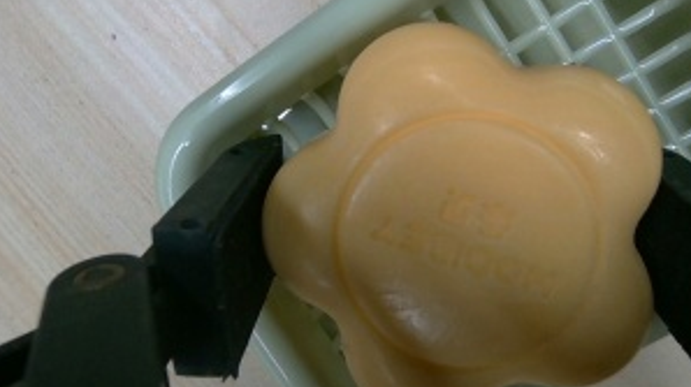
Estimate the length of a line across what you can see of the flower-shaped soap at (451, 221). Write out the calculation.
Real size ≈ 5.6 cm
Endpoints: (265, 221), (636, 221)
Size in the image = 636 - 265 = 371 px
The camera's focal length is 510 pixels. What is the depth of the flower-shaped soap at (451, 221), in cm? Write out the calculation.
Distance from the camera = focal length · real size / size in the image = 510 · 5.6 / 371 = 7.7 cm
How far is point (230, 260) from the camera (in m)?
0.070
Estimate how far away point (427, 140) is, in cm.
6.9
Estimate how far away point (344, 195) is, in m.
0.072
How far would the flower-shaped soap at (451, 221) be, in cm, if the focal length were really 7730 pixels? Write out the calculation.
Distance from the camera = focal length · real size / size in the image = 7730 · 5.6 / 371 = 116.7 cm
